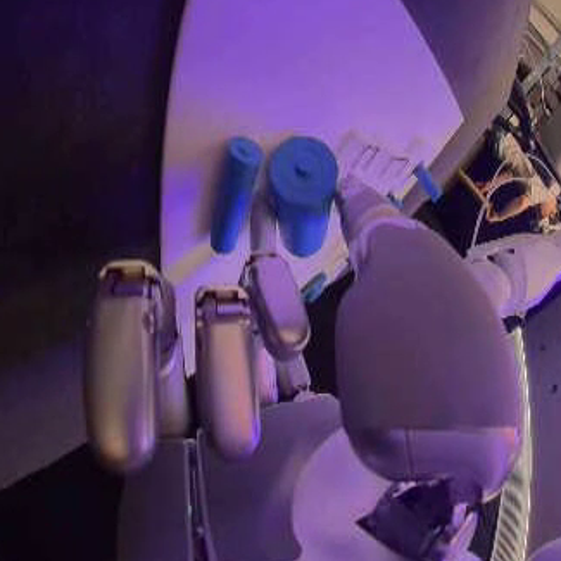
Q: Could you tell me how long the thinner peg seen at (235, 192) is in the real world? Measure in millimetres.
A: 51
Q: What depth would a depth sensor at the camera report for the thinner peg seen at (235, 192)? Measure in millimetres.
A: 92
